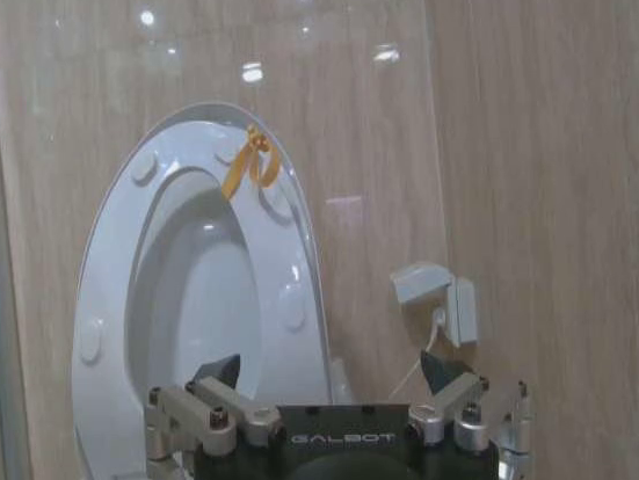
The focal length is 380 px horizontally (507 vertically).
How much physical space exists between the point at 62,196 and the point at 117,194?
1.524ft

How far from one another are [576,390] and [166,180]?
0.621 meters

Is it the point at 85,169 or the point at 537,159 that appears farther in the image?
the point at 85,169

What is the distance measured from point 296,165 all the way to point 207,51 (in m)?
0.307

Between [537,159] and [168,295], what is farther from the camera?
[168,295]

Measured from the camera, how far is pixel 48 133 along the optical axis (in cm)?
92.1

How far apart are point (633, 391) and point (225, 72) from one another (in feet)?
2.897

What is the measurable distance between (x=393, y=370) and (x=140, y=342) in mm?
542

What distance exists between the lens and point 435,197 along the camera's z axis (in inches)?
34.57

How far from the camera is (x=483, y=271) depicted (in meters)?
0.741

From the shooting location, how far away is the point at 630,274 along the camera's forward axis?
373mm

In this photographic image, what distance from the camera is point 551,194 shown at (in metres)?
0.496

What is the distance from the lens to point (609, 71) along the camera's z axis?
0.379m

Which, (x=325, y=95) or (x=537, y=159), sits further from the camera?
(x=325, y=95)

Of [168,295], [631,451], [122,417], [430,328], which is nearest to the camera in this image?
[631,451]

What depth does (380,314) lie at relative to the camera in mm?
868

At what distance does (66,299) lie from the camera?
35.37 inches

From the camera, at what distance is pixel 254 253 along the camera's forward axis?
1.765 feet

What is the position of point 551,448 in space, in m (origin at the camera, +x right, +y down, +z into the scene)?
(0.346, 0.233, 0.547)

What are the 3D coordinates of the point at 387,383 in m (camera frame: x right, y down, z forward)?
(0.157, 0.248, 0.855)

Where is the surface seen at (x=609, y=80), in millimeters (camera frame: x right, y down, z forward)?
(295, -122, 380)

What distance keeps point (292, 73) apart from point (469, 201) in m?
0.469

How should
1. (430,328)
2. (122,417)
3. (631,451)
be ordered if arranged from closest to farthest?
(631,451) → (122,417) → (430,328)
